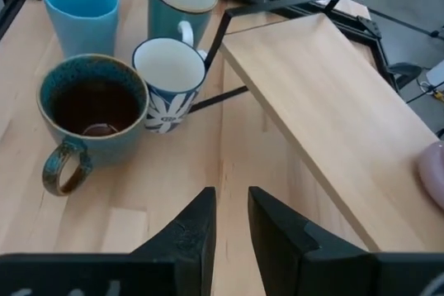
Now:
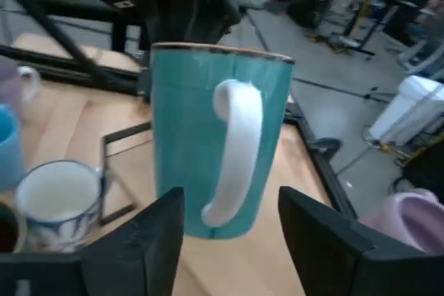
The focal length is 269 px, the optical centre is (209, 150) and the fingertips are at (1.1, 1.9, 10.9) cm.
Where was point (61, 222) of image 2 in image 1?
[174, 93]
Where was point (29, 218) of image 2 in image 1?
[147, 84]
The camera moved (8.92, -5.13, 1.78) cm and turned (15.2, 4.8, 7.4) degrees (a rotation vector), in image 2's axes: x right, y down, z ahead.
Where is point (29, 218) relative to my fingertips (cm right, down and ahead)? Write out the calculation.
In image 1: (147, 84)
Lens distortion: small
Without the rotation = (147, 84) rotated by (-15.2, -4.8, -7.4) degrees = (121, 166)
Parallax in x = 121 - 29 = 92 px
Pixels from centre = 121 - 209 = -88 px
Depth = (focal length * move right - pixels from centre * move ahead) / parallax = (269 * 8.92 - (-88) * 1.78) / 92 = (2399.48 - (-156.64)) / 92 = 2556.12 / 92 = 27.8 cm
Right of the camera: about -18.9 cm
Down from the camera: about 7.1 cm
Offset = (right, down, depth) - fingertips = (-18.9, 7.1, 27.8) - (1.1, 1.9, 10.9) = (-20.0, 5.2, 16.9) cm
Would closing now pinch that exact spot? no
